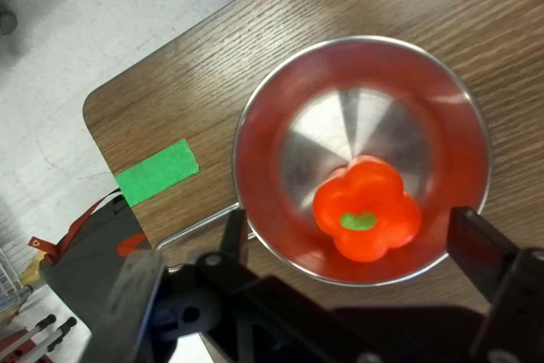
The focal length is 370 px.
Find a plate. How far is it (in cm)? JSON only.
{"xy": [313, 126], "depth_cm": 24.0}
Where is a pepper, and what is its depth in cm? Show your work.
Position in the image: (382, 201)
Opposite edges: (330, 235), (403, 186)
Size in the image = √((403 − 330)² + (235 − 186)²) = 88 px
Physical size ≈ 4.8 cm
Depth = focal length × physical size ÷ size in the image = 370 × 4.8 ÷ 88 = 20.2 cm
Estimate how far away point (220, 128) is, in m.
0.26
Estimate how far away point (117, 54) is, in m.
1.00
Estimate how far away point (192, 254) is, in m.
0.27
